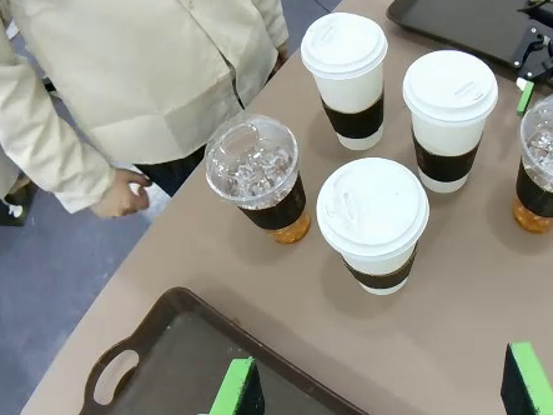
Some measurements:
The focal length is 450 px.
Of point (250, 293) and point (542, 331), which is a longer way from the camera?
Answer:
Point (250, 293).
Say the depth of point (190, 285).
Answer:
About 55.1 centimeters.
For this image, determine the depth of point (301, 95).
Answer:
About 64.0 centimeters.
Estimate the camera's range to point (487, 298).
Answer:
About 44.7 centimeters.
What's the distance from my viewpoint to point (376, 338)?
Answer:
About 46.2 centimeters.
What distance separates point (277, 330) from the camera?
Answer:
About 49.5 centimeters.
